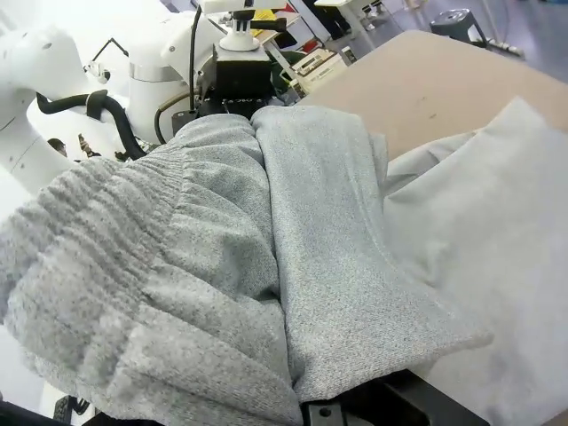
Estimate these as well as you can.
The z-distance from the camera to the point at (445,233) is 0.302 m.
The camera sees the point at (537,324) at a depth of 0.191 m.
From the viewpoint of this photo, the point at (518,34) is 1.620 m away.
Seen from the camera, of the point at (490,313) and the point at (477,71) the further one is the point at (477,71).
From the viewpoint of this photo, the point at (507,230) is 0.256 m away.
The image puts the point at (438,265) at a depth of 0.286 m.
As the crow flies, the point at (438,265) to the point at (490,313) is 0.074 m.
